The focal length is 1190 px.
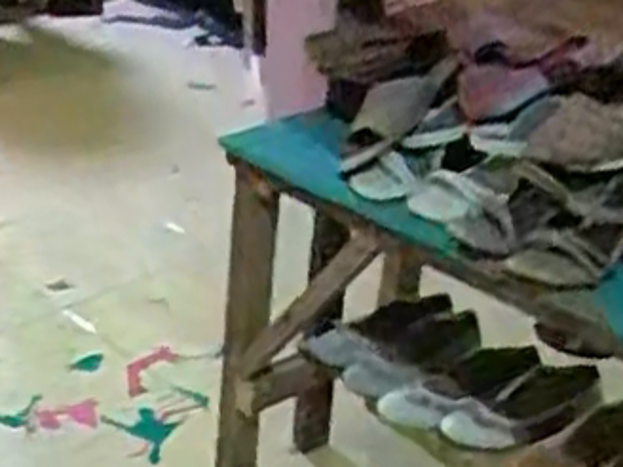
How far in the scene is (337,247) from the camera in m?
1.554

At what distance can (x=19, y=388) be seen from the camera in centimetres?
209.6

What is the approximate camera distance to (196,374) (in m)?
2.008

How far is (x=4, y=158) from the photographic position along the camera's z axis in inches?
107.61

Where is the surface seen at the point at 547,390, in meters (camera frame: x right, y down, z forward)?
(0.304, 0.205, 1.578)

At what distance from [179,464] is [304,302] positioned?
1.593ft

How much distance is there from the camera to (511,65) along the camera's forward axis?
55.58 inches

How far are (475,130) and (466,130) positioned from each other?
26mm

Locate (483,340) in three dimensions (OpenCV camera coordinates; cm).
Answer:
(23.1, 14.7, 164.8)

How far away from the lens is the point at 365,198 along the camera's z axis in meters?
1.424

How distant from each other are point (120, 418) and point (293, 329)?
0.535m

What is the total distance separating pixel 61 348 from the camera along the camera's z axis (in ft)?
7.118

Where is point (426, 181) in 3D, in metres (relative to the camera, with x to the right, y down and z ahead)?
(0.130, -0.059, 1.400)

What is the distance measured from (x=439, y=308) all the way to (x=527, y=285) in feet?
1.311

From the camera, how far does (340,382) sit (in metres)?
1.734

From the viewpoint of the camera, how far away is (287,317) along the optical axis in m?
1.578

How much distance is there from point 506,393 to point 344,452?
32.4cm

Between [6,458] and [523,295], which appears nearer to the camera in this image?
[523,295]

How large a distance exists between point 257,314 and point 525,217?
41.5cm
